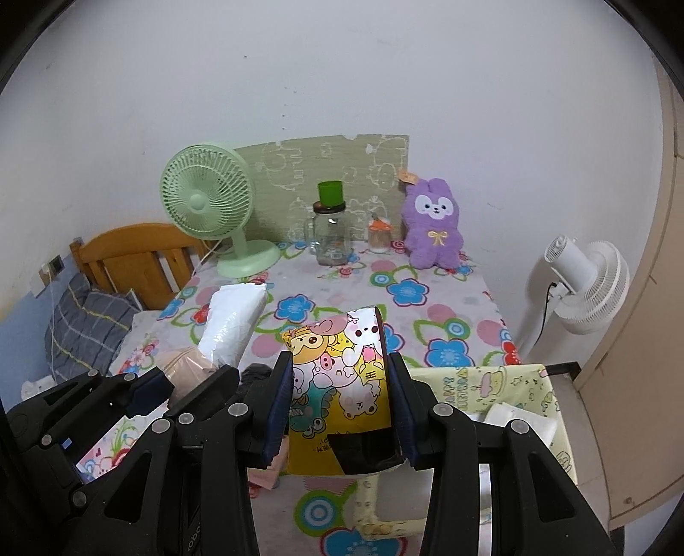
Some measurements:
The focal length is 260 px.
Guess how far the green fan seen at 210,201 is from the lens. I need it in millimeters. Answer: Maybe 441 millimeters.
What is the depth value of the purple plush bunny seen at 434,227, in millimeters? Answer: It's about 534 millimeters away.
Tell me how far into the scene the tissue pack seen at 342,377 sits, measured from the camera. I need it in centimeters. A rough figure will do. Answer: Estimated at 11 centimeters.
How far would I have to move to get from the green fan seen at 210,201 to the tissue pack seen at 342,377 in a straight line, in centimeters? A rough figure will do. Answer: It comes to 47 centimeters.
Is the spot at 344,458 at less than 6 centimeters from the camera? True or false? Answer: false
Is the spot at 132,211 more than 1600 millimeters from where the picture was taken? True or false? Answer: false
